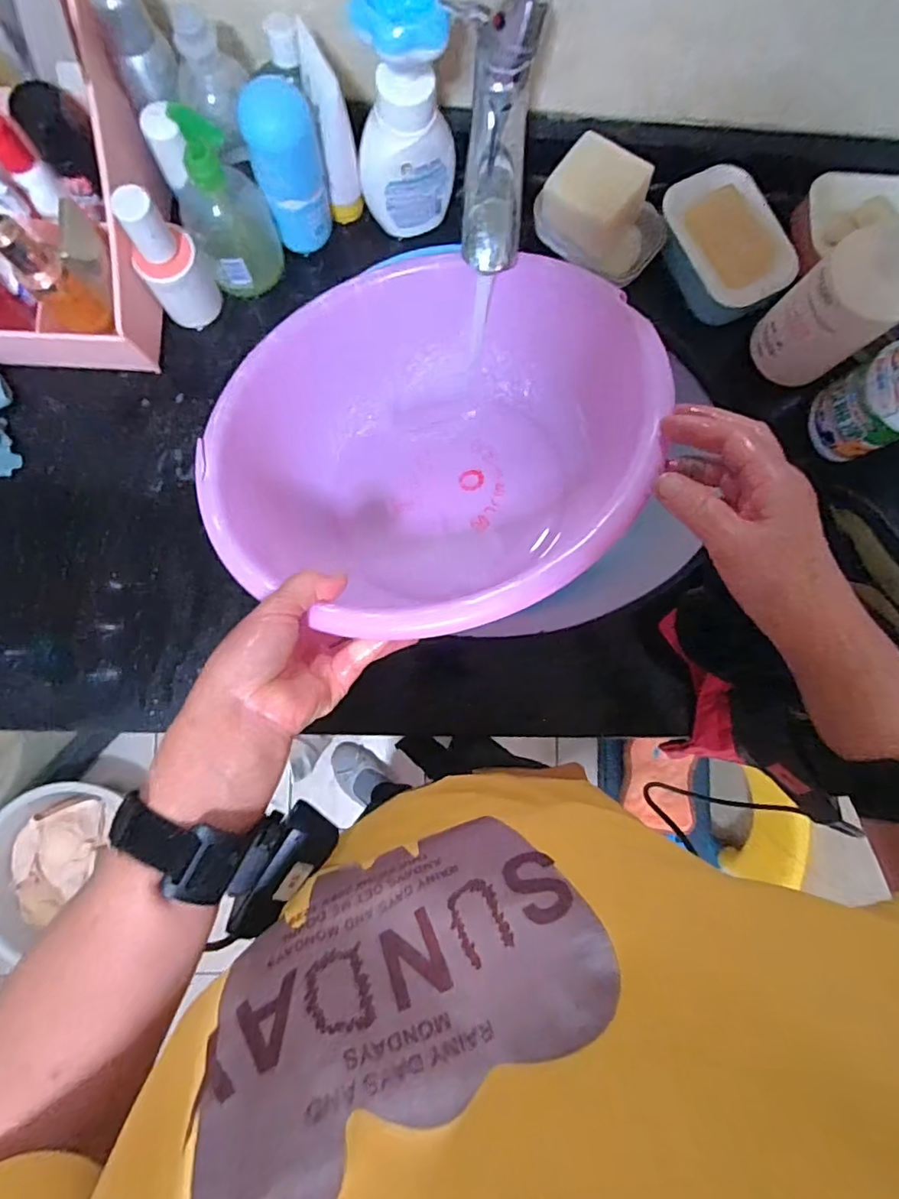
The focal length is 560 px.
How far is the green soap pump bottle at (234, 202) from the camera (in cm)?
46.1
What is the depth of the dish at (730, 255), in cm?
53.2
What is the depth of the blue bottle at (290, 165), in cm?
46.6
